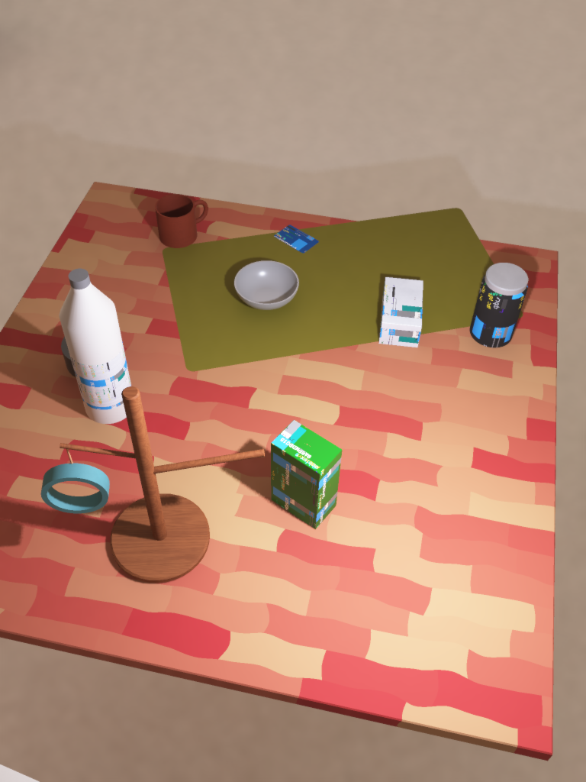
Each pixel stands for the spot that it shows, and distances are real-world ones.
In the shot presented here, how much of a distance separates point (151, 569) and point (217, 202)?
0.929 m

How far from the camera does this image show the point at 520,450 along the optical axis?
142.9 centimetres

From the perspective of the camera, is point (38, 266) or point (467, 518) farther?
point (38, 266)

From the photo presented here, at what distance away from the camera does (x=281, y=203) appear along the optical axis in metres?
3.306

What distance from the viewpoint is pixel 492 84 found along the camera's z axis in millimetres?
3931

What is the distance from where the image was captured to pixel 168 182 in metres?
3.381

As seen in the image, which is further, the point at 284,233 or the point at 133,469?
the point at 284,233

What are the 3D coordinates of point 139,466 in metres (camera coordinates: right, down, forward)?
(-0.213, 0.104, 1.133)

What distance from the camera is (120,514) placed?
1.317 metres

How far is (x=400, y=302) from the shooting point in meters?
1.579

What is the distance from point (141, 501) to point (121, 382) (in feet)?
0.686

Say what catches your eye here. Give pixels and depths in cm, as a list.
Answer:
- bowl (266,285): 168.2 cm
- jar (499,305): 149.4 cm

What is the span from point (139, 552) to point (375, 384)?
21.02 inches

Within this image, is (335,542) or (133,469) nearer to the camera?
(335,542)

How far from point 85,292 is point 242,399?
0.369 meters

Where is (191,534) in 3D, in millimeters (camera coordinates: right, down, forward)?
(-160, 226, 1295)

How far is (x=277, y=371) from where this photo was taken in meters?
1.537

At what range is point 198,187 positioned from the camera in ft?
11.038
